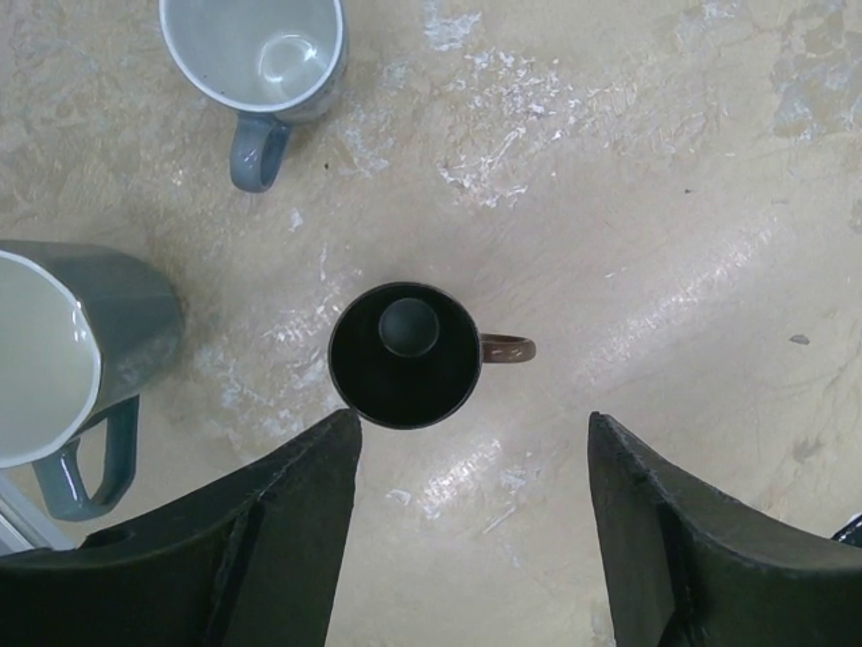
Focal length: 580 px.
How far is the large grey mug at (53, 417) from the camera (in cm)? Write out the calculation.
Actual span ≈ 10.9 cm
Endpoints: (53, 243), (53, 515)
Apparent span = 515 − 243 = 272 px
Distance from the camera = focal length × actual span ÷ apparent span = 580 × 10.9 ÷ 272 = 23.2 cm
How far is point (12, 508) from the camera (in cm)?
33.4
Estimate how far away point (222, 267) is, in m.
0.32
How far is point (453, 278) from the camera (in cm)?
33.9
